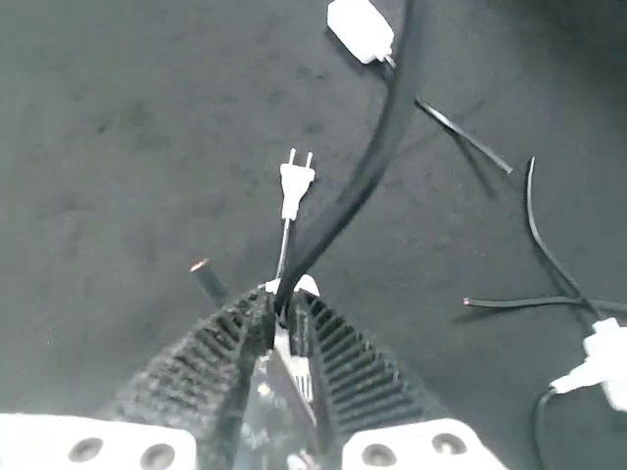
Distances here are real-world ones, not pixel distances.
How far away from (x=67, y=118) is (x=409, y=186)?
262mm

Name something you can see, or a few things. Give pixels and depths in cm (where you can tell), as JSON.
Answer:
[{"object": "loose white two-prong plug", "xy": [293, 179], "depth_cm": 32.3}, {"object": "white socket", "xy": [361, 28], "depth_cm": 33.7}, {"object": "thick black cable", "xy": [378, 146]}]

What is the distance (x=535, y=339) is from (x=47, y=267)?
34.1cm

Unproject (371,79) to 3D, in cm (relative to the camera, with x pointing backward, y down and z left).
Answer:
(-34.8, -11.6, -5.0)

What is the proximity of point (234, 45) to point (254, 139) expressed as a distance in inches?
3.22

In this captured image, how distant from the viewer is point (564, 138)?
13.37 inches

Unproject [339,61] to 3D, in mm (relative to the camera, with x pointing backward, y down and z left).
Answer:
(-351, -131, -25)

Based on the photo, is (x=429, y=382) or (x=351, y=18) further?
(x=351, y=18)

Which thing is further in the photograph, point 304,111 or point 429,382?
point 304,111

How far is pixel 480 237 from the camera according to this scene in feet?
1.054

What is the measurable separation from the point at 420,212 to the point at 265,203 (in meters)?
0.114

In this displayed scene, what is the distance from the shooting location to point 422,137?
33.8 cm

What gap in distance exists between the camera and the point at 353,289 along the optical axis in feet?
1.019

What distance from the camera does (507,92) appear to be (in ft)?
1.141

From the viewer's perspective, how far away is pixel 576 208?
0.328m

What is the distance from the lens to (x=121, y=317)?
0.304 m

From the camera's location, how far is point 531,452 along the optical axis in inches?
11.46
